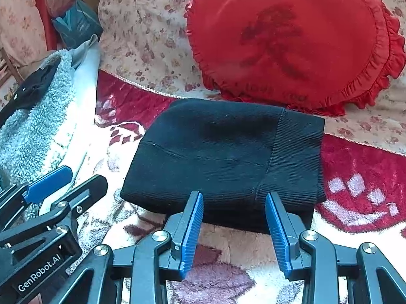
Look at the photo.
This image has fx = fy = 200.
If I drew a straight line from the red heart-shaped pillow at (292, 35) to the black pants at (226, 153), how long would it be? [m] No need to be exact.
Close to 0.21m.

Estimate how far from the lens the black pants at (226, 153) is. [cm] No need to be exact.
Approximately 22cm.

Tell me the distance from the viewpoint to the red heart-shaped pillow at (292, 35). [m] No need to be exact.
About 0.27m.

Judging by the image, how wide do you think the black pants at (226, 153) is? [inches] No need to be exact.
The black pants at (226, 153): about 6in.

